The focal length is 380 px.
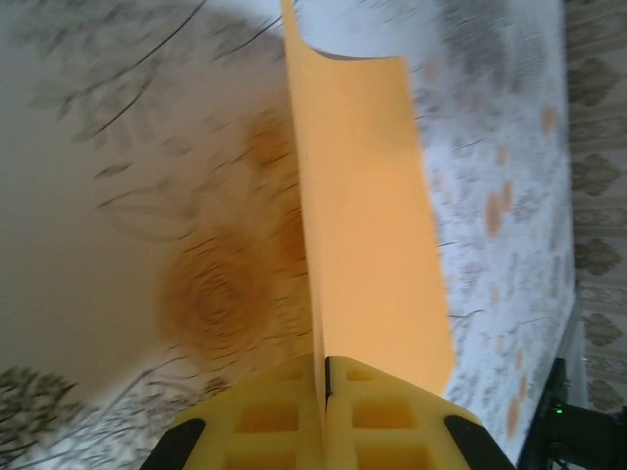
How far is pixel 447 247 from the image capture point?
245 mm

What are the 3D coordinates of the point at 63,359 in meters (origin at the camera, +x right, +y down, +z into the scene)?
(-0.059, 0.029, 0.088)

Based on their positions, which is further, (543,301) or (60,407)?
(543,301)

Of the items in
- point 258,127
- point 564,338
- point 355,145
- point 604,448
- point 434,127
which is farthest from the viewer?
point 564,338

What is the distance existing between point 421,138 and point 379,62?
0.052 m

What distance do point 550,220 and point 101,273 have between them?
50.8cm

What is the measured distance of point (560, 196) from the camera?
0.517m

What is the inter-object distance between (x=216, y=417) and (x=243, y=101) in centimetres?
9.7

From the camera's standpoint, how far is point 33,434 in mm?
84

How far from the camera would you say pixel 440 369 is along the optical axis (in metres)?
0.240

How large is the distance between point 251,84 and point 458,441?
0.116 meters

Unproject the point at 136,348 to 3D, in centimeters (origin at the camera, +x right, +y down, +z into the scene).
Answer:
(-4.8, 3.0, 10.1)

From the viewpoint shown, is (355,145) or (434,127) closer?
(355,145)

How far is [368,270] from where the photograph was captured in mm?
179

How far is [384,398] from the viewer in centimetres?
7.1

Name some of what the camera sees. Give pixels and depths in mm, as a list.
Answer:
- sheet [367,215]: 178 mm

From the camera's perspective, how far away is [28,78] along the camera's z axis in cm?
8.3

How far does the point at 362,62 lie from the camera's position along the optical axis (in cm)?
17.4
